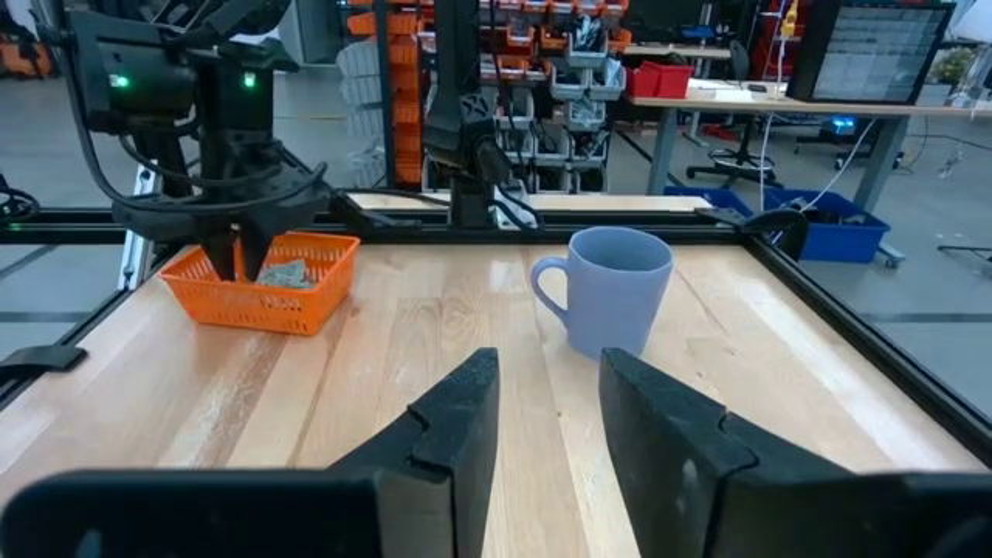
Quick one, camera's view: which side of the blue cup is farther from the gripper, right or left? right
If the gripper slid straight sideways into the blue cup, which side of the blue cup, as the camera sees it, would not take the hit, right or left? right
